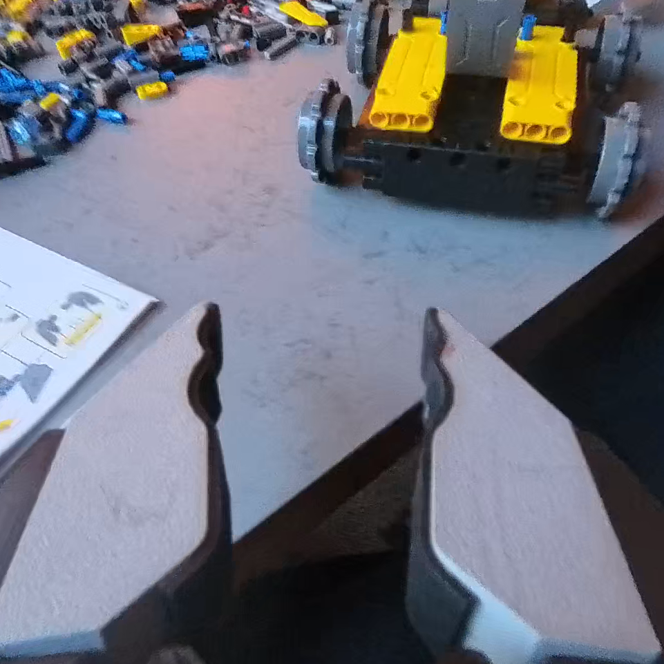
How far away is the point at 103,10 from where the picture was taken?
35.6 centimetres

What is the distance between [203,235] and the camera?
230mm

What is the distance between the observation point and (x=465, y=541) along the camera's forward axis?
0.072 metres

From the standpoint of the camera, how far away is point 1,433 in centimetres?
17.3

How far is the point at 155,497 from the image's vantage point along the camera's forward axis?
0.256 ft

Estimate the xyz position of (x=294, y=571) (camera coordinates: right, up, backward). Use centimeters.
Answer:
(-1.3, -8.0, -18.0)

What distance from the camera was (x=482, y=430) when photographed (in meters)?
0.092

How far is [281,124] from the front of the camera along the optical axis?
27.8 cm

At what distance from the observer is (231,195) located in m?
0.246

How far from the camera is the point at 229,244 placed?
0.227 m

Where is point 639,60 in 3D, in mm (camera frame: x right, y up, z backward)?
(156, 137, -296)

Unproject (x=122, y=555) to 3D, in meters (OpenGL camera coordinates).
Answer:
(-0.027, -0.029, -0.069)
